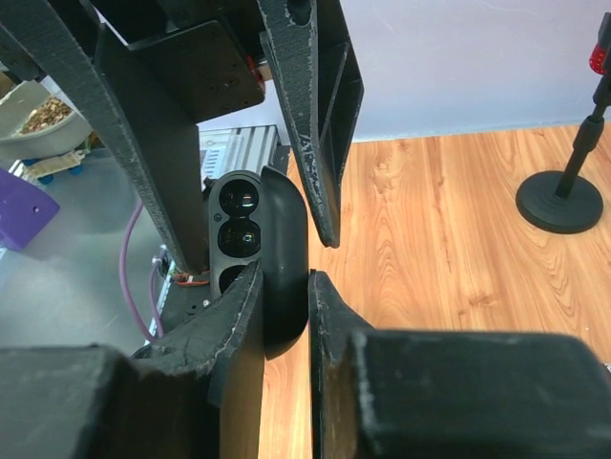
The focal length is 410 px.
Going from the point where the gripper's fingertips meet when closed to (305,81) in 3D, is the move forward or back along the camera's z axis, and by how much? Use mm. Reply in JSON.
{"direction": "back", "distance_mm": 19}

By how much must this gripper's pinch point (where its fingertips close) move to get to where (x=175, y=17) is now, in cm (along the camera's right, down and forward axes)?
(-4.2, -9.6, 0.2)

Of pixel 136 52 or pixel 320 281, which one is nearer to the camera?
pixel 320 281

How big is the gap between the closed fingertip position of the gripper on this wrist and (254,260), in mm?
14

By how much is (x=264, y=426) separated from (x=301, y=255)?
40.8cm

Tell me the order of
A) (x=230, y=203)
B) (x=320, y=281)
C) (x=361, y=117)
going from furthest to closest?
(x=361, y=117) > (x=230, y=203) > (x=320, y=281)

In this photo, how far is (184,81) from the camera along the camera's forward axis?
0.18 metres

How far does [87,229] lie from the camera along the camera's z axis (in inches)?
28.73

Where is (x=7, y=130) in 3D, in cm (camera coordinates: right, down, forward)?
(-62.3, -20.7, 84.5)

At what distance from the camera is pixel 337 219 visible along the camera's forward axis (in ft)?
0.49

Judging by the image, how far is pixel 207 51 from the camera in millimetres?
165

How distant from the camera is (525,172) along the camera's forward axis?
2.088ft

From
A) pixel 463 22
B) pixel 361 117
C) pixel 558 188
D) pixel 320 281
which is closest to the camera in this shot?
pixel 320 281

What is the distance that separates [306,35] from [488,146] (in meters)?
0.64

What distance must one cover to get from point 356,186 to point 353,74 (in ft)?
1.67

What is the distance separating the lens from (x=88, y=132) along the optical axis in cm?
77.7

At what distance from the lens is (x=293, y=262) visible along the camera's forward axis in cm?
13.3

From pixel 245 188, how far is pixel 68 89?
7.1 centimetres

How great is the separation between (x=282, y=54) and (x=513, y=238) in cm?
53.7

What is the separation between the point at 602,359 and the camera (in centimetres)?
45.6

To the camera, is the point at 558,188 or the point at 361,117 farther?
the point at 361,117

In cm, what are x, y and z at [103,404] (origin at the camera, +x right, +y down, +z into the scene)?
(-1.6, 1.4, 3.2)

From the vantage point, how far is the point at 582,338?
1.553 feet

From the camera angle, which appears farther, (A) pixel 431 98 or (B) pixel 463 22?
(A) pixel 431 98

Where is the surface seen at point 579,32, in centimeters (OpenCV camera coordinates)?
(42.0, -30.1, 62.0)

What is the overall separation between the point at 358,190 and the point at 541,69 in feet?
1.20

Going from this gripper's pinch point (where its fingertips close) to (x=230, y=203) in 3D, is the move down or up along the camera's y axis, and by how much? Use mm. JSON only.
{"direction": "up", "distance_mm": 27}
